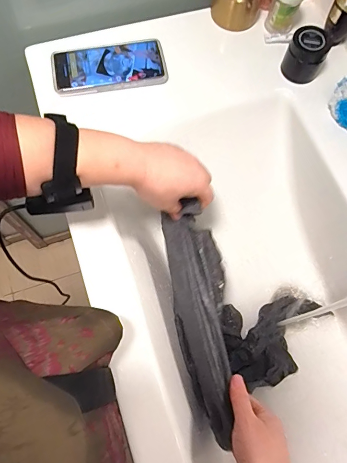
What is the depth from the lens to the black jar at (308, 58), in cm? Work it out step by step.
Edges: (317, 26), (293, 83)
Real size across the line of sight ≈ 9.5 cm
Size in the image = √((317 − 293)² + (83 − 26)²) = 62 px
Focal length ≈ 350 px
Distance from the camera = focal length × real size / size in the image = 350 × 9.5 / 62 = 53.6 cm
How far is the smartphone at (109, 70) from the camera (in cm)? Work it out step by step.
Edges: (53, 76), (165, 60)
Real size across the line of sight ≈ 17.2 cm
Size in the image = √((165 − 53)² + (76 − 60)²) = 113 px
Distance from the camera = focal length × real size / size in the image = 350 × 17.2 / 113 = 53.3 cm
